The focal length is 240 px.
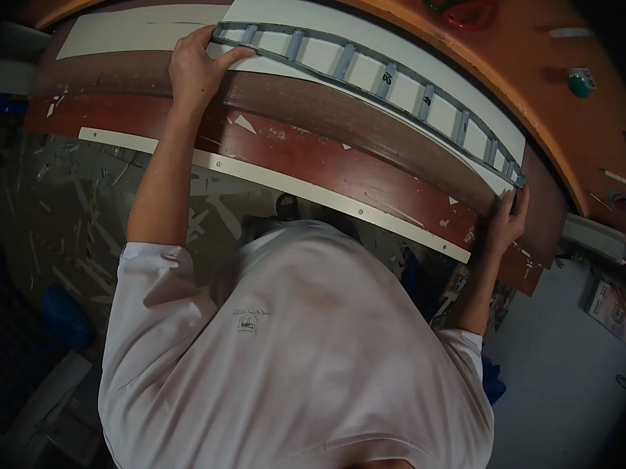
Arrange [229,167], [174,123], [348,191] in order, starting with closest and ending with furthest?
[174,123], [229,167], [348,191]

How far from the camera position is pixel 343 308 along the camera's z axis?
0.760 feet

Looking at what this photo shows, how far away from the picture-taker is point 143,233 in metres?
0.239

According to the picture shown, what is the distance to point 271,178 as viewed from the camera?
0.331 m

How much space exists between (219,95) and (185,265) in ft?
0.843

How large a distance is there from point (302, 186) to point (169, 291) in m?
0.225

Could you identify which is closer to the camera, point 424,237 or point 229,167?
point 229,167

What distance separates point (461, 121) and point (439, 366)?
0.354 m

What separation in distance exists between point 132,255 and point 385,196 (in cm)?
37.3

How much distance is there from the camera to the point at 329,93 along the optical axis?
300mm

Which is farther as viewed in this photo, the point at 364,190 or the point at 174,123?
the point at 364,190

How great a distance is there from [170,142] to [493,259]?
1.803 feet

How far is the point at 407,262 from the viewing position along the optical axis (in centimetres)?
143.0

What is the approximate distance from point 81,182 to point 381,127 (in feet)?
6.288

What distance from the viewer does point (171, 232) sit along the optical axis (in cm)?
26.1

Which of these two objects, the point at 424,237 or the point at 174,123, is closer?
the point at 174,123

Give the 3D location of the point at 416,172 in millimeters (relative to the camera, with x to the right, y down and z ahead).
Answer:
(165, -99, 346)

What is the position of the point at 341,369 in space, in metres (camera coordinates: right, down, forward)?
(0.024, 0.104, 0.164)

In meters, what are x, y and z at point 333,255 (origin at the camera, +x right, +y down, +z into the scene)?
(0.028, 0.028, 0.328)

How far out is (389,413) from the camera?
0.449 feet

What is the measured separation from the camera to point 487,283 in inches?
14.05

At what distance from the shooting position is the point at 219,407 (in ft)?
0.414

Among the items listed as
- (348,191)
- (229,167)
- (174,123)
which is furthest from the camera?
(348,191)
